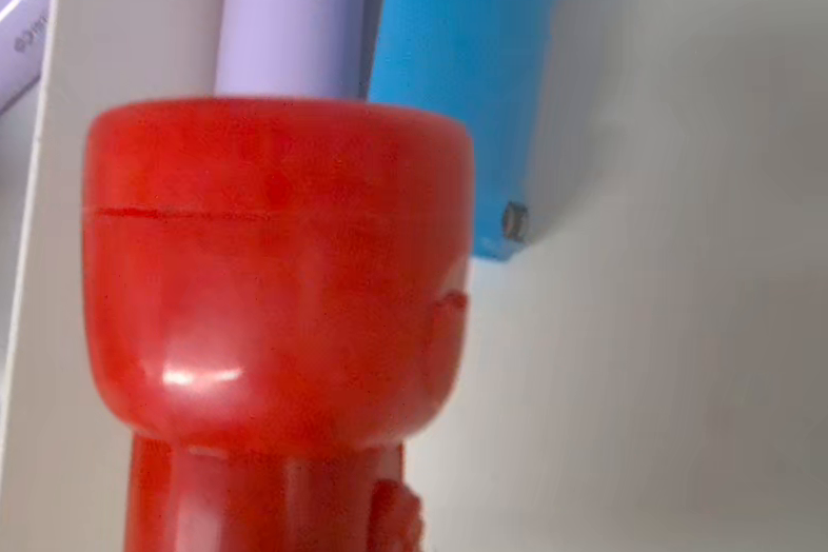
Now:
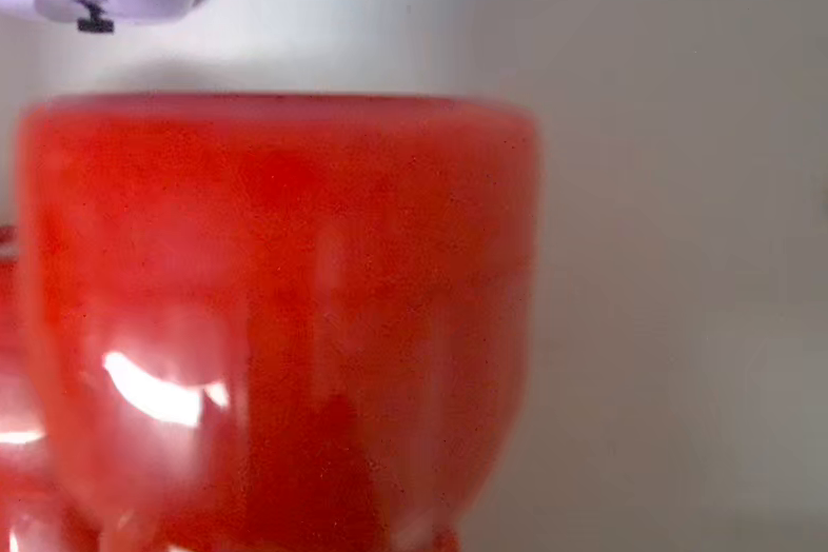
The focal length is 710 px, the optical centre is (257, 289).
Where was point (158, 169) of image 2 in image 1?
moved
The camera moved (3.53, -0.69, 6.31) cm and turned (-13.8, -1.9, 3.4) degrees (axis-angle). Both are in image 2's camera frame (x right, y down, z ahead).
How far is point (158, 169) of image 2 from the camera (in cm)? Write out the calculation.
Match in image 1: it moved, so can't triangulate
Depth ≈ 6.5 cm
